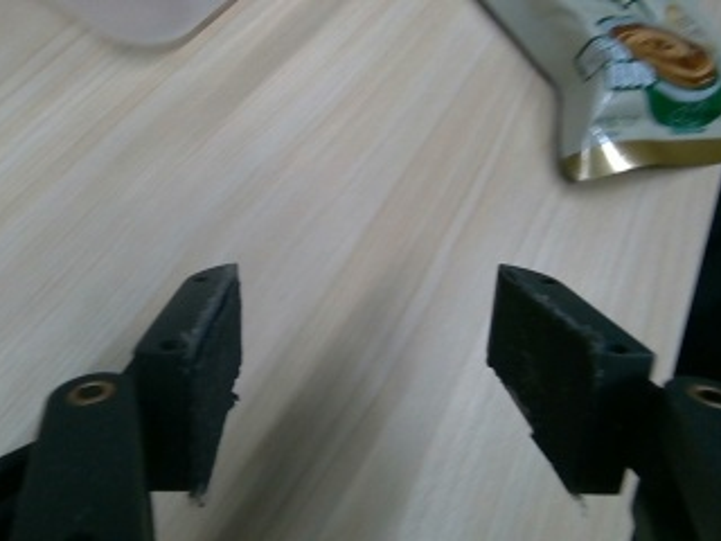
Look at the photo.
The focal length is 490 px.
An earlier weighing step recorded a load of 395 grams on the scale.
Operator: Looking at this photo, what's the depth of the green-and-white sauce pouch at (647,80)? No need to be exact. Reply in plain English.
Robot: Somewhere near 18 cm.
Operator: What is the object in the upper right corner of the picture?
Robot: A printed packet with a gold edge.
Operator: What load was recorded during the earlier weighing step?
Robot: The recorded load was 395 grams.
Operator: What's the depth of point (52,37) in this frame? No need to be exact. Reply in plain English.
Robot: Roughly 15 cm from the viewpoint.
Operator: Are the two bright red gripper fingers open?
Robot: The gripper fingers are open, but they are black rather than bright red.
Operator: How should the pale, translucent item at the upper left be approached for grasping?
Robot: The gripper should approach its rim slowly and close gently, as only part of the item is in view.
